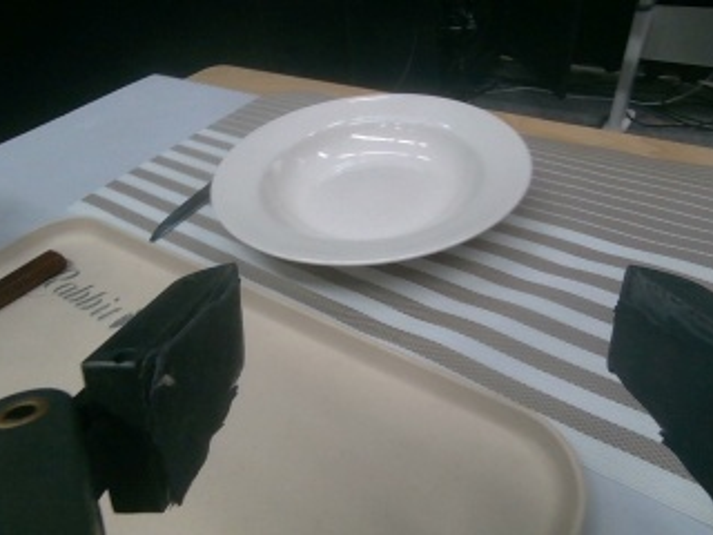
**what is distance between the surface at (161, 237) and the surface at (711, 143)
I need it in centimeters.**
It comes to 175.0 centimeters.

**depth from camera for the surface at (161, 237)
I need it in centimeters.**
35.1 centimeters from the camera.

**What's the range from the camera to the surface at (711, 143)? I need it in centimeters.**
148.8 centimeters or so.

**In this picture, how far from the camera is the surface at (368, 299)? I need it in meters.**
0.280 meters, roughly.

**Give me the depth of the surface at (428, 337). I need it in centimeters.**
Its depth is about 25.5 centimeters.

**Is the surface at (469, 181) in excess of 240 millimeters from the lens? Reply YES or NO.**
YES

